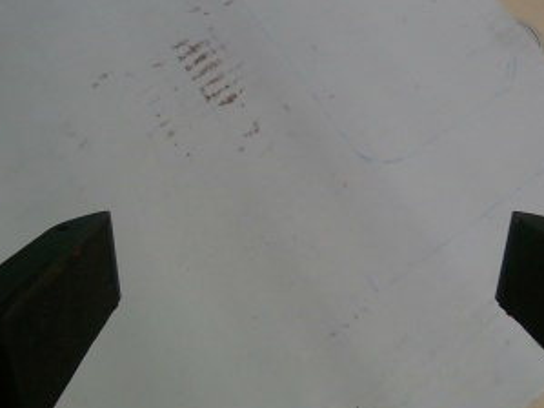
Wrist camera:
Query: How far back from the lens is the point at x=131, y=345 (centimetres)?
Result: 27.3
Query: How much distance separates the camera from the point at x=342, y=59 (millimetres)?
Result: 338
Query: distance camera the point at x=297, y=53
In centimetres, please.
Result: 33.6
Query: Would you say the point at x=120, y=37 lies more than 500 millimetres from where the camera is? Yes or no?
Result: no
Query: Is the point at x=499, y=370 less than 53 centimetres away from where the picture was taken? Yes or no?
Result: yes
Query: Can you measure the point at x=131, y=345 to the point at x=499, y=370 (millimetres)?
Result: 260
